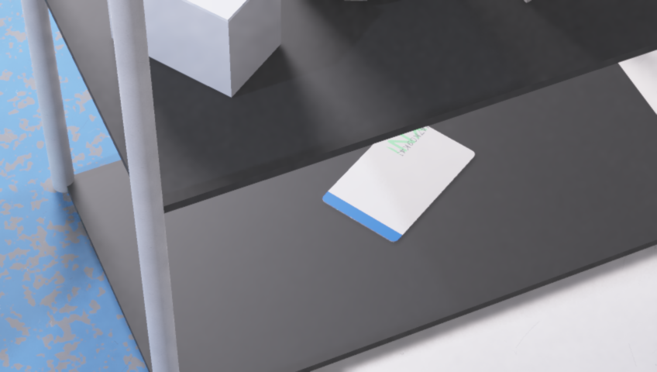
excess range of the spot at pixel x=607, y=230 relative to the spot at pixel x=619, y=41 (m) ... 0.150
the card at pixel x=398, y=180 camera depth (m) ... 1.043
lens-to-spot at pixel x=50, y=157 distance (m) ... 1.019
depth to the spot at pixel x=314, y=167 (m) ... 1.050
